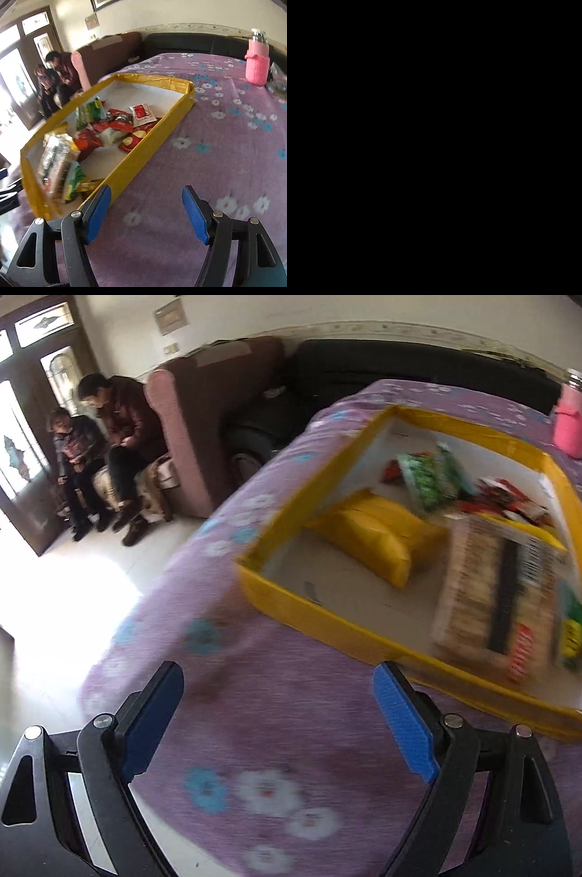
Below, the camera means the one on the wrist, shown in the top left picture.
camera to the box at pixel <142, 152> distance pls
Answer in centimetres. Depth: 16.1 centimetres.
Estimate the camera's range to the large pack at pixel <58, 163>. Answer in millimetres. It's about 141 millimetres away.
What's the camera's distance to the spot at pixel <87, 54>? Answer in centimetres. The depth is 100.2 centimetres.
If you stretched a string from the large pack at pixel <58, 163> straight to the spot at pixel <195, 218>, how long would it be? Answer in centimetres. Roughly 15.6 centimetres.
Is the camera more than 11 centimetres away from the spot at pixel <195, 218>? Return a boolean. false
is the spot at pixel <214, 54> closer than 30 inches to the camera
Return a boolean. false
